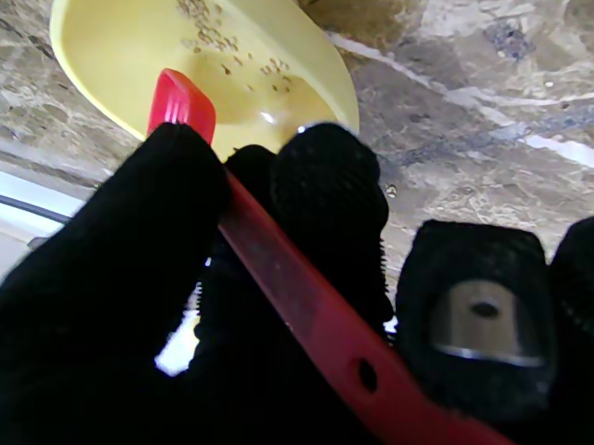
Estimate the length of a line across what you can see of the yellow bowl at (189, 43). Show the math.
Real span ≈ 8.9 cm
Edges: (50, 9), (353, 84)
Span in the image = √((353 - 50)² + (84 - 9)²) = 312 px
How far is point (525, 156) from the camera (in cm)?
16.9
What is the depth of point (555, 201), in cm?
18.5
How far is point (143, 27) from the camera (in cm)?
14.3
